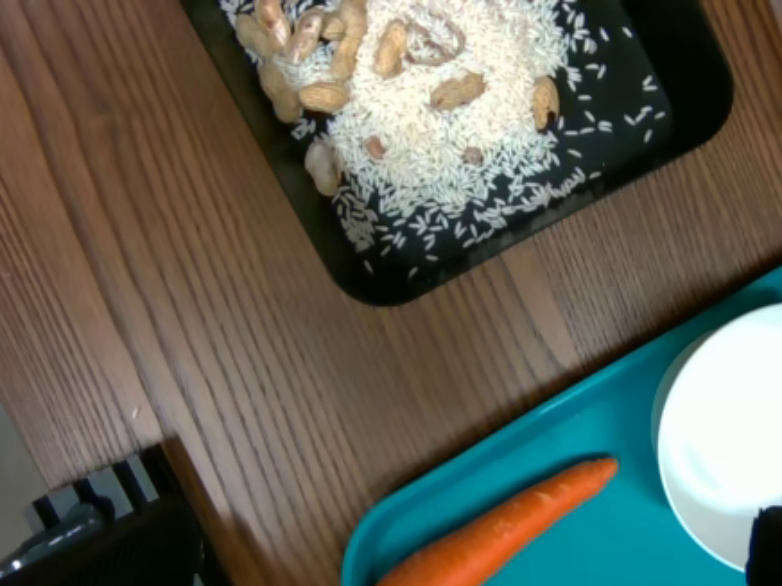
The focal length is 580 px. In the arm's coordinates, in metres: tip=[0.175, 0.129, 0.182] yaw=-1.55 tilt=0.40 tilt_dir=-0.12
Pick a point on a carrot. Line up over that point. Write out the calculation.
Carrot: at (434, 579)
Where the gripper would land: (450, 370)
Offset right in the picture: about -0.007 m
Offset up in the picture: about -0.092 m
Picture right, in the arm's axes = (cos(yaw), sin(yaw)) = (cos(-1.55), sin(-1.55)) = (0.021, -1.000)
Picture up, in the arm's axes = (-sin(yaw), cos(yaw)) = (1.000, 0.021)
Move = offset right * picture right + offset up * picture up = -0.007 * (0.021, -1.000) + (-0.092) * (1.000, 0.021) = (-0.092, 0.005) m
New position = tip + move = (0.175, 0.129) + (-0.092, 0.005) = (0.083, 0.134) m
Length of the move = sqrt((-0.092)^2 + 0.005^2) = 0.092 m
Lined up to begin with (within 0.02 m)? 0.092 >= 0.02, so no
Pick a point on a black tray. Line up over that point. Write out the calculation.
Black tray: at (671, 51)
Where the gripper would land: (450, 370)
Offset right in the picture: about 0.099 m
Offset up in the picture: about 0.147 m
Picture right, in the arm's axes = (cos(yaw), sin(yaw)) = (cos(-1.55), sin(-1.55)) = (0.021, -1.000)
Picture up, in the arm's axes = (-sin(yaw), cos(yaw)) = (1.000, 0.021)
Move = offset right * picture right + offset up * picture up = 0.099 * (0.021, -1.000) + 0.147 * (1.000, 0.021) = (0.149, -0.096) m
New position = tip + move = (0.175, 0.129) + (0.149, -0.096) = (0.324, 0.033) m
Length of the move = sqrt(0.149^2 + (-0.096)^2) = 0.177 m
Lined up to begin with (within 0.02 m)? 0.177 >= 0.02, so no
